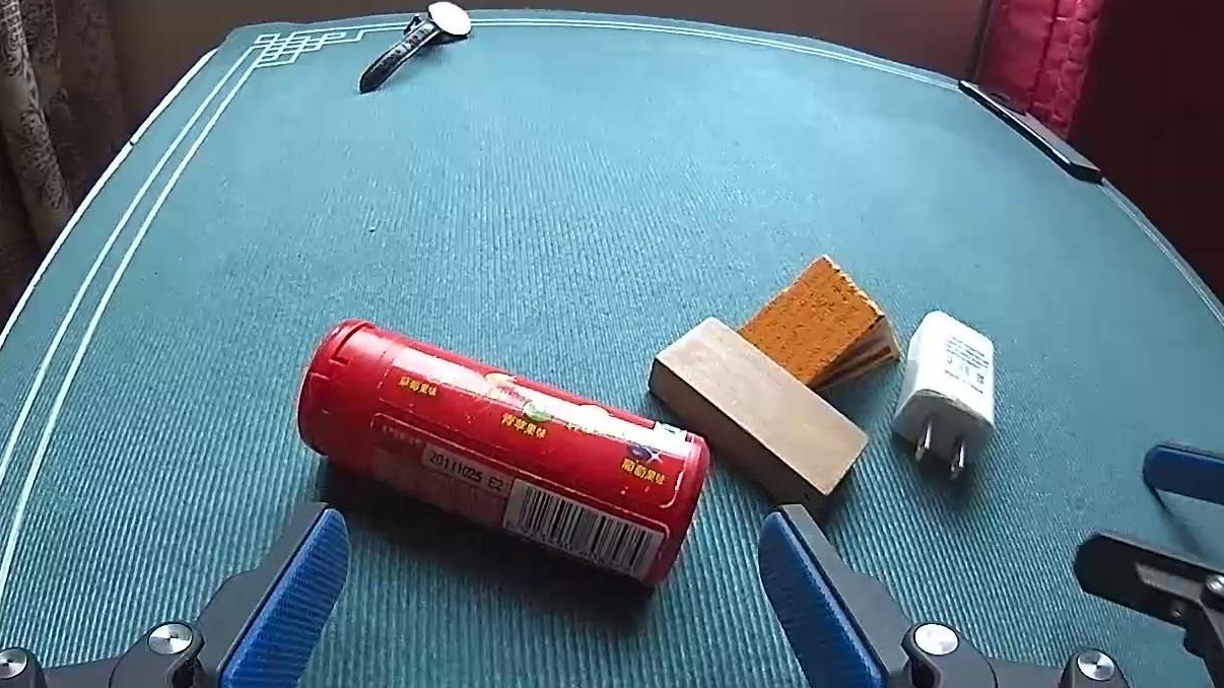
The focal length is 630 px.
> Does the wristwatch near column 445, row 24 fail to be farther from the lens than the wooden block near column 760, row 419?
no
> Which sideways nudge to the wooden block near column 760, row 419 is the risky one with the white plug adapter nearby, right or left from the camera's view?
right
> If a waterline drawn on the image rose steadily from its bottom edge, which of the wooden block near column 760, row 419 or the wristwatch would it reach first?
the wooden block
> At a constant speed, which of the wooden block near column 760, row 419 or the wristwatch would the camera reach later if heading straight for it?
the wristwatch
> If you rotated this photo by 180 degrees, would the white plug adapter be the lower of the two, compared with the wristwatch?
no
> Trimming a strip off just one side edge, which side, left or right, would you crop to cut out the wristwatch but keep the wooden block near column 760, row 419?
left
